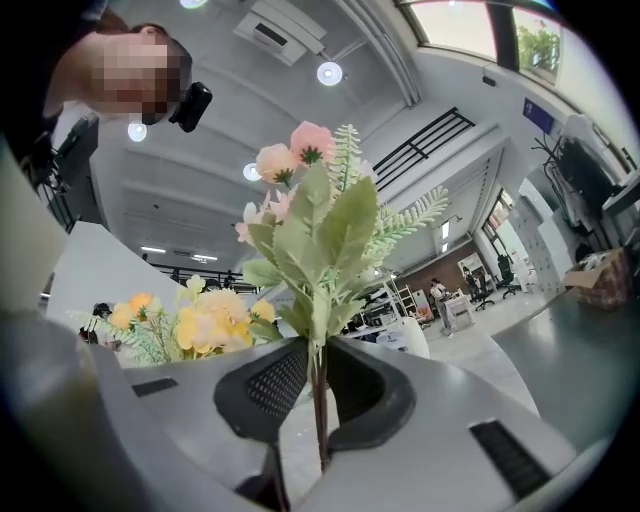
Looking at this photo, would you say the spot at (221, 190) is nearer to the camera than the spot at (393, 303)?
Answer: nope
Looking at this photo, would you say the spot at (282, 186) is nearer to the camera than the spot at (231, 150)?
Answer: nope
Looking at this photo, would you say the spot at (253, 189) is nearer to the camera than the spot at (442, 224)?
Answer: nope
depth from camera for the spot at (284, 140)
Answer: roughly 3.56 metres
